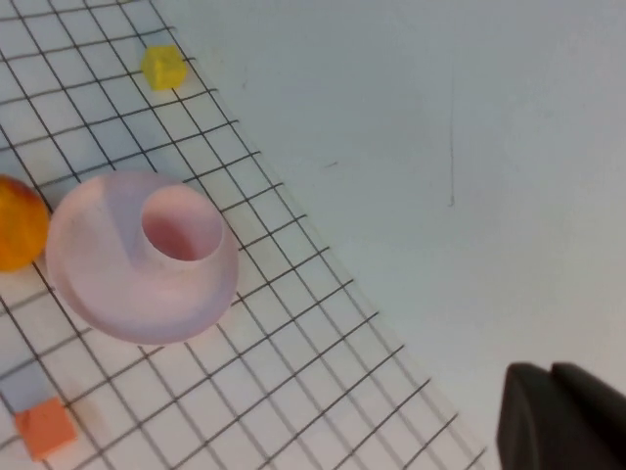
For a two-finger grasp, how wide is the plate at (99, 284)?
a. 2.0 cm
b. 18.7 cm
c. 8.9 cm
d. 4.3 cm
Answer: b
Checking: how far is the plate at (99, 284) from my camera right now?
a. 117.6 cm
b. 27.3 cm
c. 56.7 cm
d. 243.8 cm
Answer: c
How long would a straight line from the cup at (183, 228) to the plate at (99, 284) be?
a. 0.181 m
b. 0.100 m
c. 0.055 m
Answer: b
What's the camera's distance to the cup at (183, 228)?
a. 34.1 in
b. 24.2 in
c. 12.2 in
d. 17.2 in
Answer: b
